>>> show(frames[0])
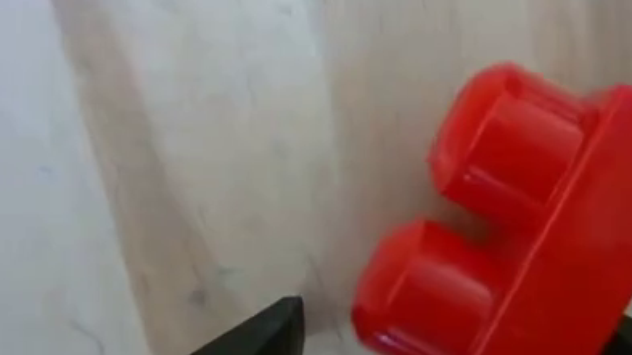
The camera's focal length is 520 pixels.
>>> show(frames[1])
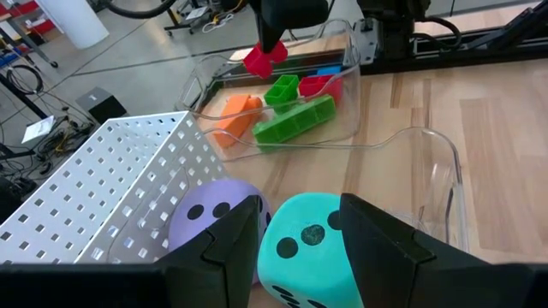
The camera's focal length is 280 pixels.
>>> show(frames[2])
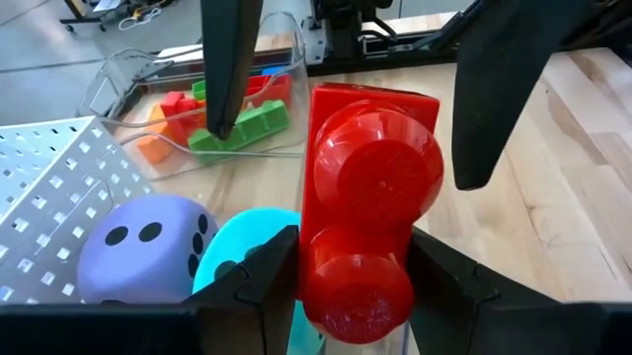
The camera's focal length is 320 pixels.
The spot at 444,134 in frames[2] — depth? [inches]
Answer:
about 14.5 in
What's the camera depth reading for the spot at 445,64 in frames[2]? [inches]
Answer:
about 18.3 in
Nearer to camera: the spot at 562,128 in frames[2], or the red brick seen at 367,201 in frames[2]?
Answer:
the red brick seen at 367,201 in frames[2]
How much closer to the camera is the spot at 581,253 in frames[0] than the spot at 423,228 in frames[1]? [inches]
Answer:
7.6 in
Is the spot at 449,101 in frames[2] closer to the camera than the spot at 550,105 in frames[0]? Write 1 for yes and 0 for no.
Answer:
0
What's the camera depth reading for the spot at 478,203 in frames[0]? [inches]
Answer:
about 3.2 in
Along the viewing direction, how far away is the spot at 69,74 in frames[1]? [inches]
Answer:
about 177.9 in
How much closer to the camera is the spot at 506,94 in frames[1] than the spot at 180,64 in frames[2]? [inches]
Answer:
9.0 in
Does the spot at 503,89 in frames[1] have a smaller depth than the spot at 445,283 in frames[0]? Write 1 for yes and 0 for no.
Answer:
0
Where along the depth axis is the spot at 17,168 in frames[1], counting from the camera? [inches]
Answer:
about 103.8 in
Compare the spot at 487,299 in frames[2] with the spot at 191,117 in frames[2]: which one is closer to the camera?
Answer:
the spot at 487,299 in frames[2]
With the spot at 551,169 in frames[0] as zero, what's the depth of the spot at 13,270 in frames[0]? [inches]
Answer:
about 1.4 in
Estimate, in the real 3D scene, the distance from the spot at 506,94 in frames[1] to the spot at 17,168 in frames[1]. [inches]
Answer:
about 141.9 in
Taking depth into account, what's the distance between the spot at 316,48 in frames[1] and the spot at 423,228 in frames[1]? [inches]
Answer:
about 16.7 in
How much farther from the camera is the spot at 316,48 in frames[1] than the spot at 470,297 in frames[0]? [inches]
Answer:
19.1 in
